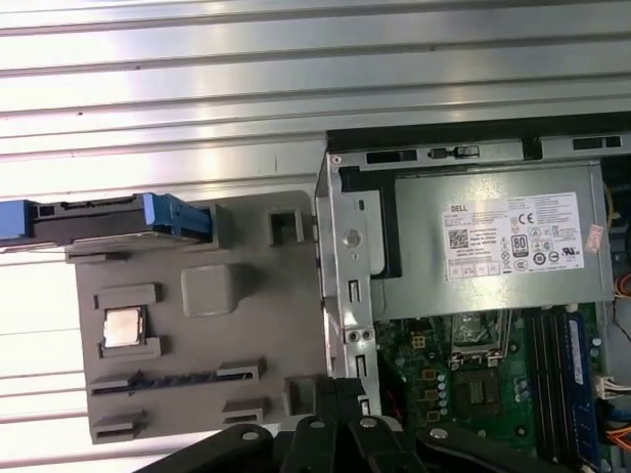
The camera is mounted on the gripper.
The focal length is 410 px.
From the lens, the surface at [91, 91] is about 0.38 metres away.
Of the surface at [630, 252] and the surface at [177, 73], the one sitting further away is the surface at [177, 73].
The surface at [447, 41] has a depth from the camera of 0.40 metres.
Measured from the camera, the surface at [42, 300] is 0.37 metres away.
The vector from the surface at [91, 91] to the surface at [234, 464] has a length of 0.39 metres.
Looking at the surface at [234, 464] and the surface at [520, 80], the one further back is the surface at [520, 80].
